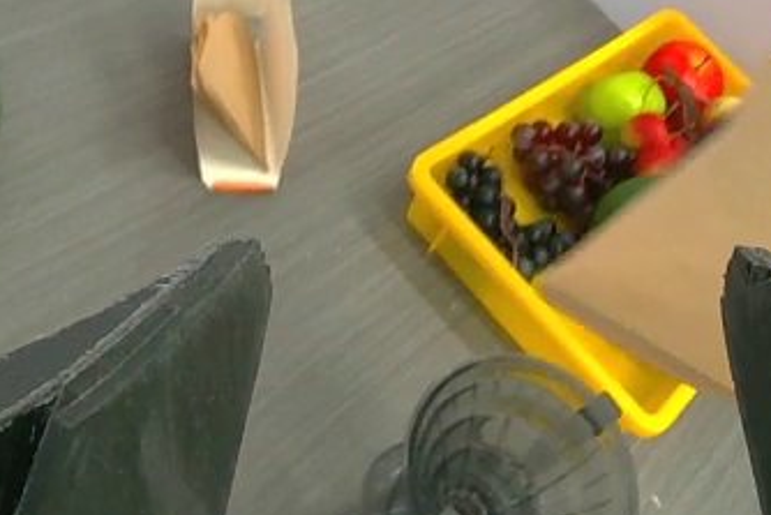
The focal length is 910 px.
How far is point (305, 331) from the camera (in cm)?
59.0
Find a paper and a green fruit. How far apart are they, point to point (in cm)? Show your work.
Paper: at (245, 49), depth ≈ 63.5 cm
Green fruit: at (619, 95), depth ≈ 75.6 cm
Difference across the image ≈ 27.7 cm
Depth difference = 75.6 - 63.5 = 12.1 cm
Distance = √(difference across the image² + depth difference²) = √(27.7² + 12.1²) = 30.2 cm
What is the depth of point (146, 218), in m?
0.589
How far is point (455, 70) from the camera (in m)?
0.791
